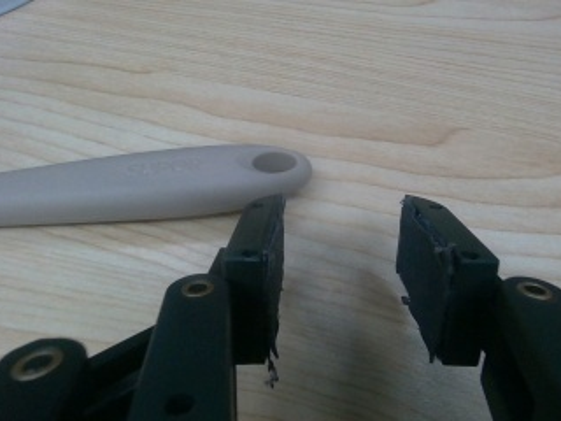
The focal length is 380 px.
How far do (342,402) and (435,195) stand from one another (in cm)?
7.6

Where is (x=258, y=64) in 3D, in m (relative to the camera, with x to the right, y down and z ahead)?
(-0.010, -0.067, 0.175)

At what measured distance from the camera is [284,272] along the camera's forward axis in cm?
11.9

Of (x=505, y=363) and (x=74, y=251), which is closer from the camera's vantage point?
(x=505, y=363)

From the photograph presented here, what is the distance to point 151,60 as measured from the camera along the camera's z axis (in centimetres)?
17.9

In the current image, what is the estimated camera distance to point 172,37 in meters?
0.19

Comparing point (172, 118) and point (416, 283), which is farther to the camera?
point (172, 118)

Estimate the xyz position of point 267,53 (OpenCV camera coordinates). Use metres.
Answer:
(-0.006, -0.074, 0.179)

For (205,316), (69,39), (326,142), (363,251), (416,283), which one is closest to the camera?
(205,316)

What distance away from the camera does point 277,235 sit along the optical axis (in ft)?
0.29

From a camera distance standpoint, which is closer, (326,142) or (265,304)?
(265,304)

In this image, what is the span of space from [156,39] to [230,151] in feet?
0.32

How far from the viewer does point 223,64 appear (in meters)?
0.18

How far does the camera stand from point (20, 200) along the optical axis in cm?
12.6

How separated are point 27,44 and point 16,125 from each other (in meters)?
0.06

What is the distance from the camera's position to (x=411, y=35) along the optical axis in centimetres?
18.4

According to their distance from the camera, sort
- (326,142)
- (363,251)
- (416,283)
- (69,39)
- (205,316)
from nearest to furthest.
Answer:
1. (205,316)
2. (416,283)
3. (363,251)
4. (326,142)
5. (69,39)

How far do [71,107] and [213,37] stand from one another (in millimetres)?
72

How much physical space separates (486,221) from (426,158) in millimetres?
32

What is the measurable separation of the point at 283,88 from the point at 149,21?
0.09 m

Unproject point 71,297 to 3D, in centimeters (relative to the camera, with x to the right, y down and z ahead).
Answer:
(-6.3, 2.6, 11.8)

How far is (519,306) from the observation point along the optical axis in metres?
0.06

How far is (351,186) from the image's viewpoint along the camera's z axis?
136mm
